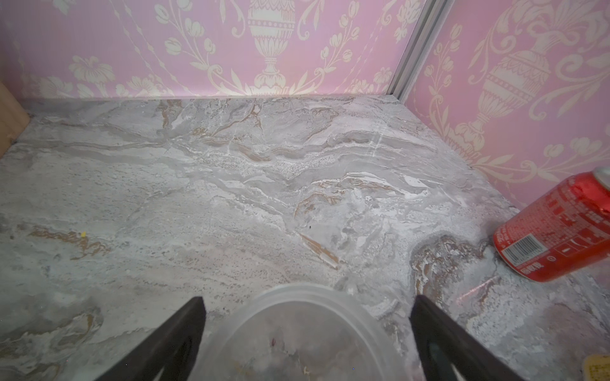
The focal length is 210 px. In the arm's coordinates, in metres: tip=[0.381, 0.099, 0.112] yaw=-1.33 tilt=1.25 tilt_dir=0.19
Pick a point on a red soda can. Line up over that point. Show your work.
Red soda can: pixel (558, 231)
Where the gripper would land: (288, 353)
Offset right in the image: about 0.248 m
Offset up in the image: about 0.086 m
Image right, in the arm's axes = (cos(yaw), sin(yaw)) = (cos(-1.33), sin(-1.33)) = (0.238, -0.971)
Image up, in the arm's axes = (-sin(yaw), cos(yaw)) = (0.971, 0.238)
Move = offset right * image right + offset up * image up = 0.248 * (0.238, -0.971) + 0.086 * (0.971, 0.238) = (0.143, -0.220) m
Target = tip + move = (0.381, 0.099) + (0.143, -0.220) = (0.524, -0.121) m
Length of the move = sqrt(0.143^2 + (-0.220)^2) = 0.262 m
Lined up before moving (within 0.02 m)? 0.262 >= 0.02, so no
